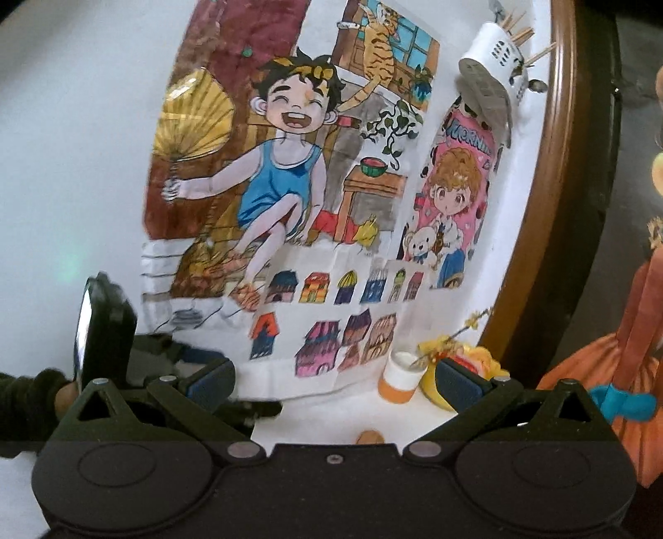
Need the closer of point column 316, row 171 and point column 180, row 55 to the camera. Answer in JSON.
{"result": "point column 180, row 55"}
Need the closer of point column 231, row 34 and point column 320, row 71 to the camera. Answer in JSON.
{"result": "point column 231, row 34"}
Need the closer of point column 475, row 149 and point column 535, row 327 to the camera. Answer in JSON.
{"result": "point column 475, row 149"}
what depth is point column 571, row 208 at
Answer in cm. Answer in JSON.
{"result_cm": 63.5}
Estimate the real-world distance between point column 320, row 71 and point column 571, row 208. Answer in cm. Answer in JSON.
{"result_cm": 73.4}
